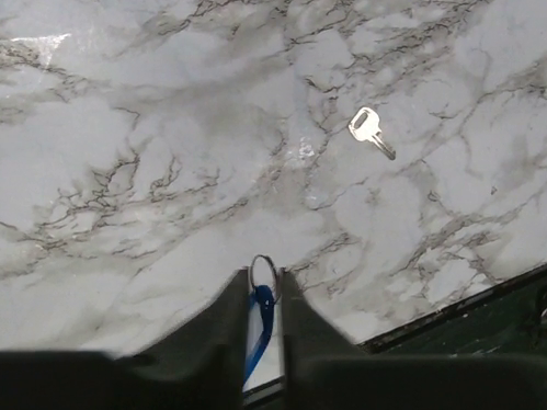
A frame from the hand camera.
Q: Which one is deeper in the image, point (x=420, y=90) or point (x=543, y=131)?
A: Of point (x=543, y=131) and point (x=420, y=90), the one sitting further away is point (x=543, y=131).
Q: Who is nearer to the camera, point (x=155, y=22) or point (x=146, y=328)?
A: Measured from the camera, the closer of point (x=155, y=22) and point (x=146, y=328) is point (x=155, y=22).
Q: Depth check: is point (x=53, y=180) in front of point (x=298, y=237) from the camera's point of view? (Y/N)
A: Y
Q: Q: distance between point (x=140, y=204) and point (x=53, y=180)?
A: The estimated distance from point (x=53, y=180) to point (x=140, y=204) is 5.6 centimeters.
